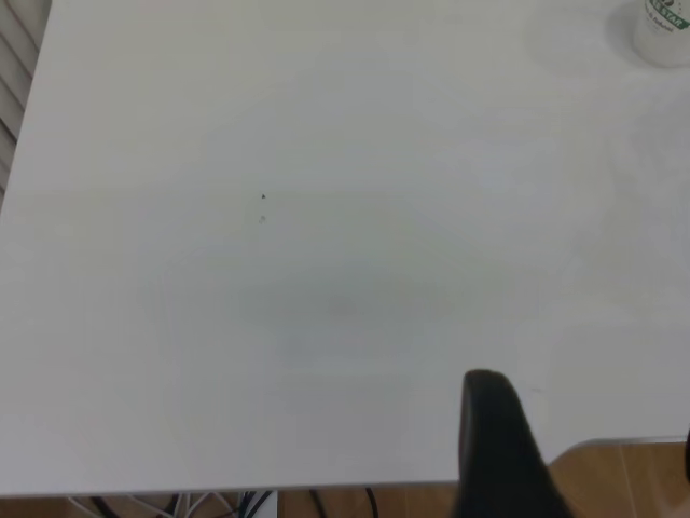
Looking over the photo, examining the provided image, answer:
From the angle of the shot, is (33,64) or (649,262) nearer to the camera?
(649,262)

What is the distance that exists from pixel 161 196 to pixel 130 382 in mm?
162

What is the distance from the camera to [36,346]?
1.664 feet

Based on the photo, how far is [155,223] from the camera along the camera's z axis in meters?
0.552

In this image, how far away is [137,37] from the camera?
645 mm

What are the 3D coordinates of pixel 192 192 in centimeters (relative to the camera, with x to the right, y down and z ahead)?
(-13.7, -6.3, 56.5)

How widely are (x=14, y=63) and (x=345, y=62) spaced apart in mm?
326

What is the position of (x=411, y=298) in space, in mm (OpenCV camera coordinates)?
(46, 25, 517)

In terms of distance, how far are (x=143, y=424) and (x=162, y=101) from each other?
0.971ft

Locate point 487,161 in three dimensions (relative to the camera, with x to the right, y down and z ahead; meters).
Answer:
(0.117, -0.091, 0.572)

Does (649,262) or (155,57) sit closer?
(649,262)

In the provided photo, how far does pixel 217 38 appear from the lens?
64.1cm

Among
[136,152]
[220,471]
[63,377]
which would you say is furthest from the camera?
[136,152]

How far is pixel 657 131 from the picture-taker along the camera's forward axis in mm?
582

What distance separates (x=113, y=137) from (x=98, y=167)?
0.109ft

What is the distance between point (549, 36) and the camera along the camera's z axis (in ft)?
2.076

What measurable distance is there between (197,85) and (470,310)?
327mm

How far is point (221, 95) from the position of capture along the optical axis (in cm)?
61.1

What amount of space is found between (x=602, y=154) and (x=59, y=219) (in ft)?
1.517

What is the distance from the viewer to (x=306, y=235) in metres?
0.544

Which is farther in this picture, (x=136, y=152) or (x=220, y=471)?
(x=136, y=152)

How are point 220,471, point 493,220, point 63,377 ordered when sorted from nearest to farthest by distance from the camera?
point 220,471 → point 63,377 → point 493,220

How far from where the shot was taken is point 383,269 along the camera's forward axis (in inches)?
20.84
